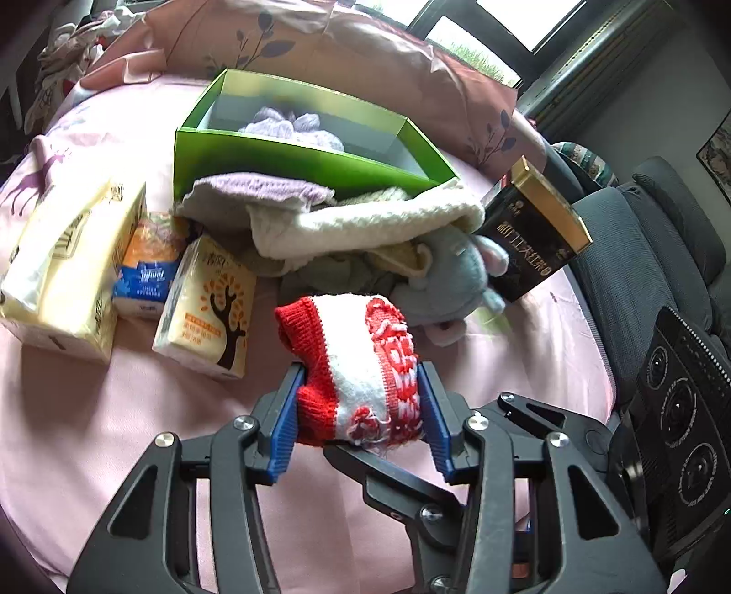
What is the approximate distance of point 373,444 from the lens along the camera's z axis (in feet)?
0.314

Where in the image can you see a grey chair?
(640, 256)

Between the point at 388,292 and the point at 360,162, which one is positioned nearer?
the point at 360,162

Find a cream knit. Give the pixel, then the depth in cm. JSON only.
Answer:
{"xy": [366, 224], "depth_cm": 15.4}

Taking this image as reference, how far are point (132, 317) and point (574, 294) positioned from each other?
895mm

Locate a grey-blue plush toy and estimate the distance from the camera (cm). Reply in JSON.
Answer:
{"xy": [457, 283], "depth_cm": 18.8}

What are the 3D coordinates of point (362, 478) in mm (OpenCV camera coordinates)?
(-2, 67, 90)

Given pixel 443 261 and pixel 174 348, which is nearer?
pixel 174 348

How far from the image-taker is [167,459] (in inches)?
2.12

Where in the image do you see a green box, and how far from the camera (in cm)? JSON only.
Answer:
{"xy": [297, 160], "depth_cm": 17.8}

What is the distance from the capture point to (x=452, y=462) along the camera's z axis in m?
0.067

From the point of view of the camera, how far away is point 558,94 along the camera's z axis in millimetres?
803

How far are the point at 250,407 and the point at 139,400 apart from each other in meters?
0.071

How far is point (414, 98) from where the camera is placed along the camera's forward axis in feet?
1.569

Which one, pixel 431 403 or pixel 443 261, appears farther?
pixel 443 261

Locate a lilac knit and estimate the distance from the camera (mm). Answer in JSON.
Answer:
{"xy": [261, 188], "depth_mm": 136}

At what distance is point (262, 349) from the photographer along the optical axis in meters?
0.171

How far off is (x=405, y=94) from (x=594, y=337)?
2.543 ft

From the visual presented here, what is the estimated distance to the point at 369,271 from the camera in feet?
0.689

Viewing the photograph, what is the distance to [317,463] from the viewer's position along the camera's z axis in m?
0.146

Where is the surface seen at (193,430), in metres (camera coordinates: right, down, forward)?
(-0.097, 0.074, 0.123)

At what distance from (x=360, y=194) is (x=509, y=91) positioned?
0.641 m
